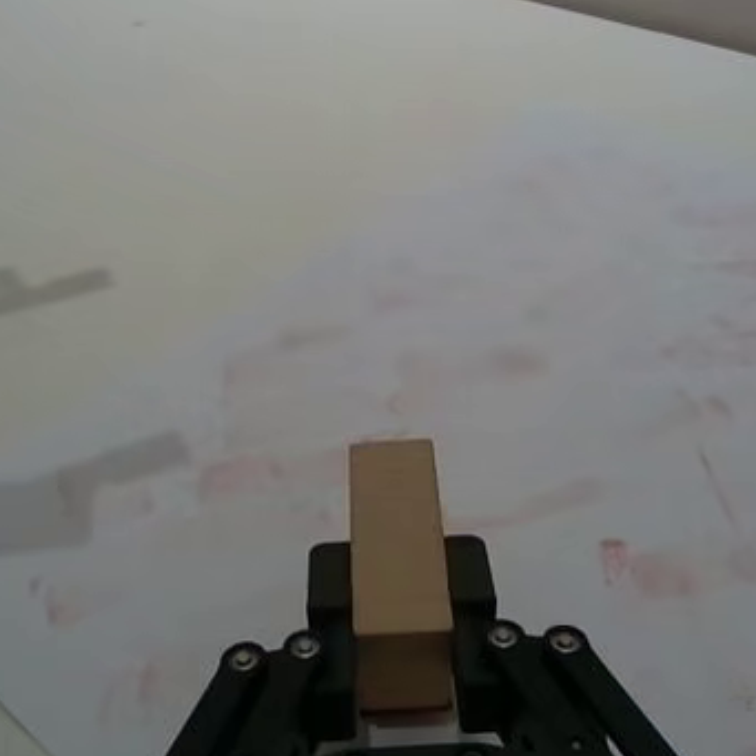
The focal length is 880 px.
Q1. Could a parallel gripper set to 4 cm close around the stamp at [395, 553]?
A1. yes

Q2. Looking at this picture, how long is the stamp at [395, 553]? Round it.
A2. 5 cm

Q3. For this image, determine the depth of the stamp at [395, 553]. Round it.
A3. 17 cm

